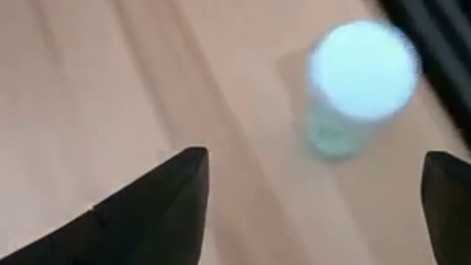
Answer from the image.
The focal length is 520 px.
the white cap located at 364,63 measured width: 2.7 cm
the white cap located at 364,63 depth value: 13.4 cm
